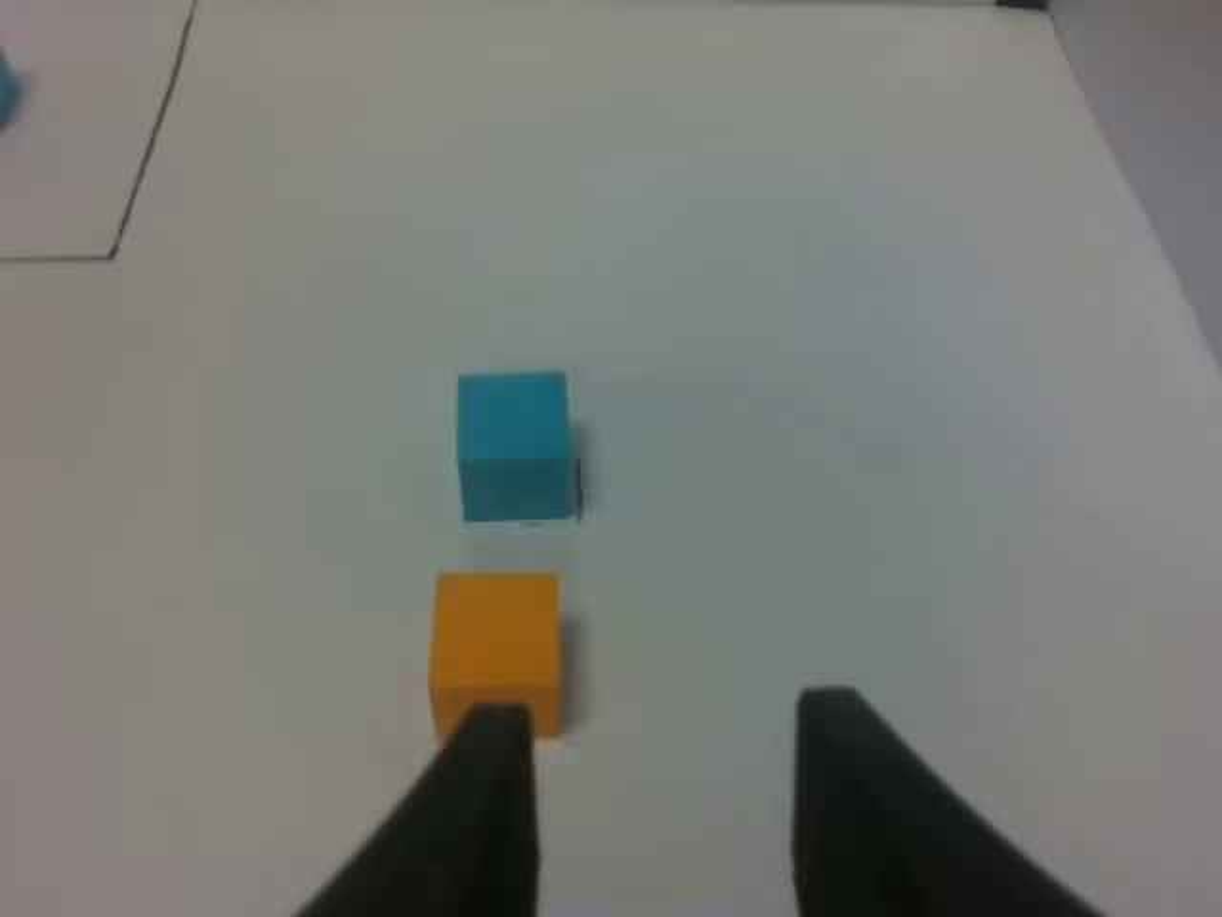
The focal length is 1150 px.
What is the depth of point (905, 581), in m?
0.42
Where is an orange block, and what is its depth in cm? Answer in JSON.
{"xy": [493, 619], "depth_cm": 36.1}
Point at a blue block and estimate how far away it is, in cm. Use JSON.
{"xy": [516, 434], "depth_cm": 40.5}
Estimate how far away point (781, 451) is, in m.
0.46
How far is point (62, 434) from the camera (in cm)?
44.8
